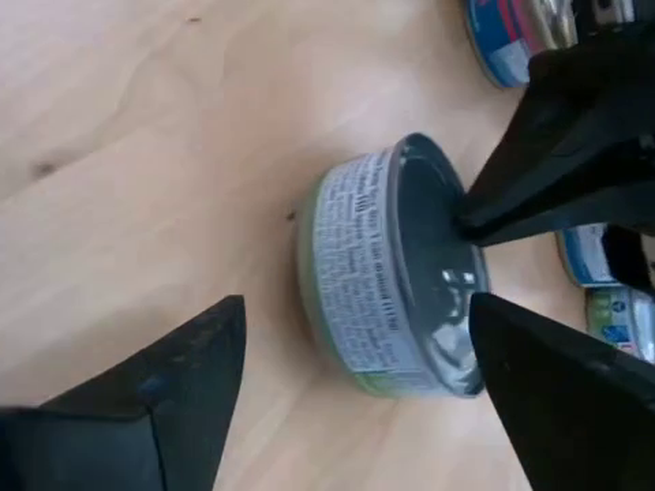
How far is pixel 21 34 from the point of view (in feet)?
0.324

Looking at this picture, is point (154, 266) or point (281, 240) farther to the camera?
point (281, 240)

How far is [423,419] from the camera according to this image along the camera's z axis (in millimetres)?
188

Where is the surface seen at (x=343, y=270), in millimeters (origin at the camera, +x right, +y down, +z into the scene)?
(4, 7, 128)

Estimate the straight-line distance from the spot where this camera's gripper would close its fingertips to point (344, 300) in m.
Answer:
0.019

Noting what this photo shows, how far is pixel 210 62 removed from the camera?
0.138 m

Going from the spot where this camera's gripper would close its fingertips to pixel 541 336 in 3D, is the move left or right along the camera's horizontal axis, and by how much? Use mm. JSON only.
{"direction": "right", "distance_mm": 32}

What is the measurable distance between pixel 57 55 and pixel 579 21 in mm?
183

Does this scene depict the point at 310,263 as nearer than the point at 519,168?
Yes

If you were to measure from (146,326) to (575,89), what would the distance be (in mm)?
173

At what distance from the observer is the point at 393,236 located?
0.123 m

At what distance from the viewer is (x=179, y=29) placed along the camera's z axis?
13.1 centimetres

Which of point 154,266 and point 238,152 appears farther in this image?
point 238,152

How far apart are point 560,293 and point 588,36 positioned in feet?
0.708

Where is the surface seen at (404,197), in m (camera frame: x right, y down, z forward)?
(0.023, -0.015, 0.135)

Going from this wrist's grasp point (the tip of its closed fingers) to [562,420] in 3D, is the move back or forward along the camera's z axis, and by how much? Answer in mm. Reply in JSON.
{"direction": "back", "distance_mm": 36}

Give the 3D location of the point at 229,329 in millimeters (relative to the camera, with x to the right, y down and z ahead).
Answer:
(-20, 17, 89)

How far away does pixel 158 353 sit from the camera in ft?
0.240

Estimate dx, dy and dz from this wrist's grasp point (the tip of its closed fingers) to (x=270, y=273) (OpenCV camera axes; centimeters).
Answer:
(-2.4, -1.0, 3.1)

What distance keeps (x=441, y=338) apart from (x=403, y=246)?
0.103 ft

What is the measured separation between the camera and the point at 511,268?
281 millimetres

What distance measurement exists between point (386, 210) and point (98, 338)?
0.264 ft

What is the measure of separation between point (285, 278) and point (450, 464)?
4.80 inches

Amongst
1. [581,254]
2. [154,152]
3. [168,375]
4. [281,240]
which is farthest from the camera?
[581,254]

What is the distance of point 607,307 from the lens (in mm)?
364

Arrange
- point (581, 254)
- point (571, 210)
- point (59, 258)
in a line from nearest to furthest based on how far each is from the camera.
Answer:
point (59, 258), point (571, 210), point (581, 254)

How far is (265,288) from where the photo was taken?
0.452 ft
